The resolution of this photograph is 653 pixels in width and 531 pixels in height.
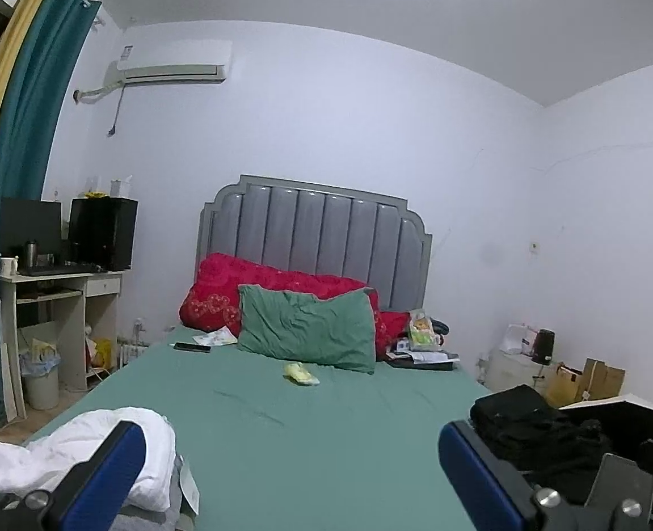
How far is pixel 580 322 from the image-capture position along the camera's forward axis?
77.64 inches

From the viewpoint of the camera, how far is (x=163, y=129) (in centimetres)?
208.0

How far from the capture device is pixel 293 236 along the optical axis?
7.076 ft

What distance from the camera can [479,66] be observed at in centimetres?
233.0

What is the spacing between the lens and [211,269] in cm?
178.5

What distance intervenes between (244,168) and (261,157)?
130mm

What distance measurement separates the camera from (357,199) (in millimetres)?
2199

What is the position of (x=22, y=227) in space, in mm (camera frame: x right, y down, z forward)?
(-1579, -286, 1322)

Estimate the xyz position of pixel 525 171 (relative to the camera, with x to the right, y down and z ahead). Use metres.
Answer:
(1.612, -0.815, 2.438)

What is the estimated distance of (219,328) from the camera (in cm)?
162.8

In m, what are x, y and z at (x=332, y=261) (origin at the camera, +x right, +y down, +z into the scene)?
(0.040, -0.024, 2.202)

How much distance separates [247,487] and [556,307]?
101.38 inches

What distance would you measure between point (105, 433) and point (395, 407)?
0.941 m

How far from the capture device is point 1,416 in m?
0.951

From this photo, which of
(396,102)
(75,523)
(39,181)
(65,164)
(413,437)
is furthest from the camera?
(396,102)

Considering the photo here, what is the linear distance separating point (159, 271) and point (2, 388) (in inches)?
49.06

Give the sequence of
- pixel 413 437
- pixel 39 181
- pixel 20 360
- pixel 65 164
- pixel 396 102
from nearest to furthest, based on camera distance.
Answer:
pixel 413 437 < pixel 20 360 < pixel 39 181 < pixel 65 164 < pixel 396 102

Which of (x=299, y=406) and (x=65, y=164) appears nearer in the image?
(x=299, y=406)

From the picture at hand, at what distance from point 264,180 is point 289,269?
0.587 m

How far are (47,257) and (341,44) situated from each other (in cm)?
245.1

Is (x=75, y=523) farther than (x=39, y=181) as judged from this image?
No

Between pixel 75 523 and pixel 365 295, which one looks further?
pixel 365 295

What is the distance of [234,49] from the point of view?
2.150 m
